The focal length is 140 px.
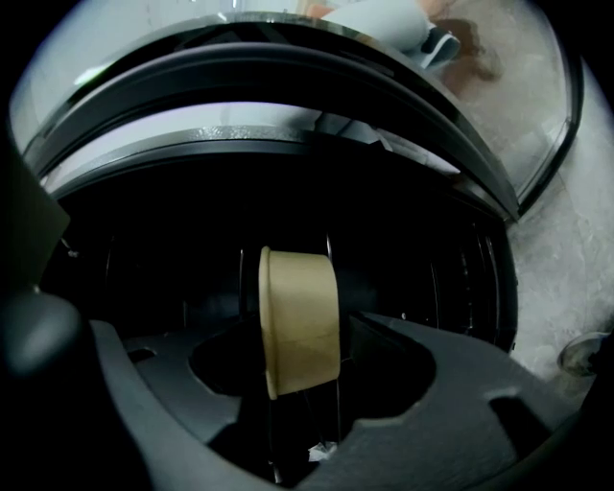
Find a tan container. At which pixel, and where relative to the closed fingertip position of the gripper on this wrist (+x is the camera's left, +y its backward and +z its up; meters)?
(298,297), offset (-0.001, 0.024, 0.021)

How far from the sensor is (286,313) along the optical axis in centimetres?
7.8

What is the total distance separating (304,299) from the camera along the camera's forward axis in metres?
0.083

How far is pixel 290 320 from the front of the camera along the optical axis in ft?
0.254
